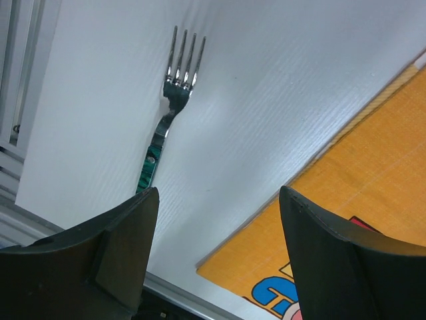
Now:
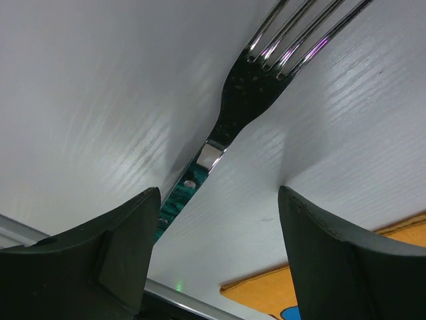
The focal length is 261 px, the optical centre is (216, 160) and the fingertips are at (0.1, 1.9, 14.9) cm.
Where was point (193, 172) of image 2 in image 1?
[151, 150]
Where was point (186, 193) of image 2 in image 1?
[150, 167]
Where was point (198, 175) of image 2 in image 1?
[154, 151]
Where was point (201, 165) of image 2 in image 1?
[156, 144]
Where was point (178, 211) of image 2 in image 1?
[148, 183]
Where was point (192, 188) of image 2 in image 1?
[153, 163]
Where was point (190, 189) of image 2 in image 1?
[152, 163]
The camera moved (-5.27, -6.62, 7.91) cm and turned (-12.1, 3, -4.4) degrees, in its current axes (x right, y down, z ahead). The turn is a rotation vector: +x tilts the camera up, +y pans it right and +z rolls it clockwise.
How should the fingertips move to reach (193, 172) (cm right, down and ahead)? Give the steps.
Same point in image 1: (151, 150)
Lens distortion: small
Without the rotation = (151, 150) rotated by (12.1, -3, 4.4) degrees = (137, 87)
Disparity in y = 87 - 172 = -85 px
Pixels from centre = 87 - 160 = -73 px
Depth = (focal length * move down - pixels from centre * move ahead) / disparity = (261 * (-6.62) - (-73) * 7.91) / (-85) = (-1727.82 - (-577.43)) / (-85) = -1150.39 / (-85) = 13.5 cm
Right of the camera = (x - centre x) * depth / focal length = (193 - 216) * 13.5 / 261 = -1.2 cm
Down from the camera = (y - centre y) * depth / focal length = (172 - 160) * 13.5 / 261 = 0.6 cm
From the fingertips = (right, down, depth) - fingertips = (-1.2, 0.6, 13.5) - (0.1, 1.9, 14.9) = (-1.3, -1.3, -1.4) cm
If I closed now, would that point be between the fingertips? no
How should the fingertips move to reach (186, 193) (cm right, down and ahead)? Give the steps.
Same point in image 1: (150, 167)
Lens distortion: small
Without the rotation = (150, 167) rotated by (12.1, -3, 4.4) degrees = (136, 105)
Disparity in y = 105 - 193 = -88 px
Pixels from centre = 105 - 160 = -55 px
Depth = (focal length * move down - pixels from centre * move ahead) / disparity = (261 * (-6.62) - (-55) * 7.91) / (-88) = (-1727.82 - (-435.05)) / (-88) = -1292.77 / (-88) = 14.7 cm
Right of the camera = (x - centre x) * depth / focal length = (186 - 216) * 14.7 / 261 = -1.7 cm
Down from the camera = (y - centre y) * depth / focal length = (193 - 160) * 14.7 / 261 = 1.9 cm
From the fingertips = (right, down, depth) - fingertips = (-1.7, 1.9, 14.7) - (0.1, 1.9, 14.9) = (-1.8, 0.0, -0.2) cm
If I closed now, would that point be between the fingertips? yes
